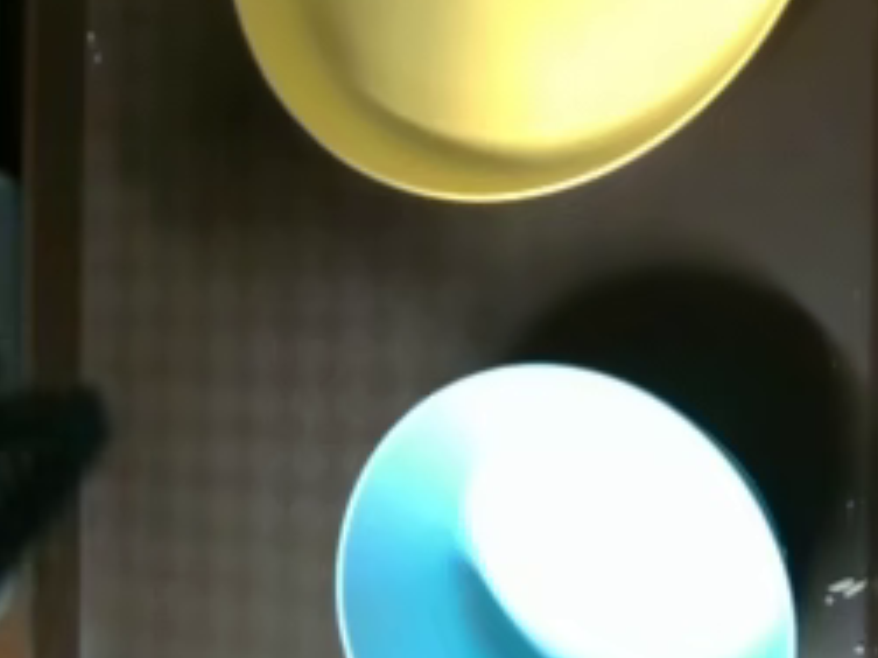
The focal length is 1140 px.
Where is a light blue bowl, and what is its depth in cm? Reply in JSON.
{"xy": [568, 614], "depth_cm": 32.1}
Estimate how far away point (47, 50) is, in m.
0.412
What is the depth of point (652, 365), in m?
0.311
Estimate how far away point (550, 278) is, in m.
0.325
